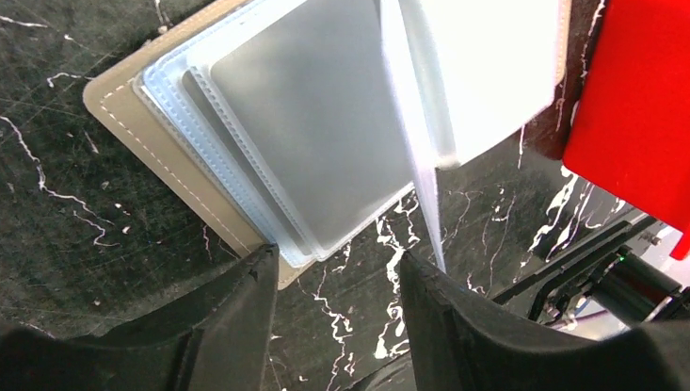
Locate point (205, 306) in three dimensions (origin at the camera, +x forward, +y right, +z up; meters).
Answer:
(0.087, -0.030, -0.024)

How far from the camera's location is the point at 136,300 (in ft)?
0.449

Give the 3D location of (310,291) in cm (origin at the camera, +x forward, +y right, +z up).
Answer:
(18.6, -1.6, -4.4)

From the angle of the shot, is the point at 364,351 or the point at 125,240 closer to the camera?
the point at 125,240

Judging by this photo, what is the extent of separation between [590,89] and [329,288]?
167 mm

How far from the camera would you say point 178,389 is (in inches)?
2.39

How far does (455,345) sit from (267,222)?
0.274 ft

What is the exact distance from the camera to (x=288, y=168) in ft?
0.440

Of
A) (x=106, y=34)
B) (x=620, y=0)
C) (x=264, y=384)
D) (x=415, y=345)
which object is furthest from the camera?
(x=264, y=384)

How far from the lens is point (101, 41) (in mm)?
93

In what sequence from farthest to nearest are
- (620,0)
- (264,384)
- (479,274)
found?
1. (479,274)
2. (264,384)
3. (620,0)

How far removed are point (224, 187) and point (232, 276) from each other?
0.030 meters

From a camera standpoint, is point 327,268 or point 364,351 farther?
point 364,351

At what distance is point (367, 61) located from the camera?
12.9 cm

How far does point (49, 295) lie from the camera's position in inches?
4.69

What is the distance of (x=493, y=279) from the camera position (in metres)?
0.297

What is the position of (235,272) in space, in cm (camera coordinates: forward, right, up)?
(11.2, -3.0, -2.1)

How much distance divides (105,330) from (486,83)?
15.8cm

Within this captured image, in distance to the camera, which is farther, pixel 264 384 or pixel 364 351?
pixel 364 351

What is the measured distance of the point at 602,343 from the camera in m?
0.039

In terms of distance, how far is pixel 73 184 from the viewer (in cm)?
10.6

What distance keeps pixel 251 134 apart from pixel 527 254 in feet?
0.836

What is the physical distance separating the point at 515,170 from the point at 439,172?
0.208 feet
